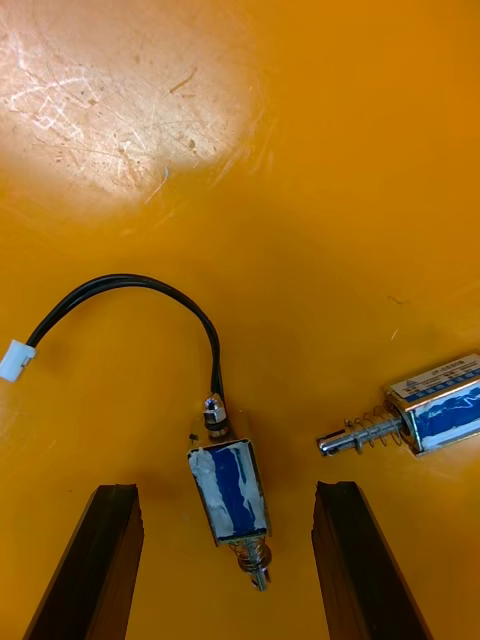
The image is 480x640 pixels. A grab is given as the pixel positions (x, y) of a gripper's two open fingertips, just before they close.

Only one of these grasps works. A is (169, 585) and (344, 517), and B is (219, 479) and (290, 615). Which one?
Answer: A

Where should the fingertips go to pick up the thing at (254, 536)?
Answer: [[167, 507], [300, 476]]

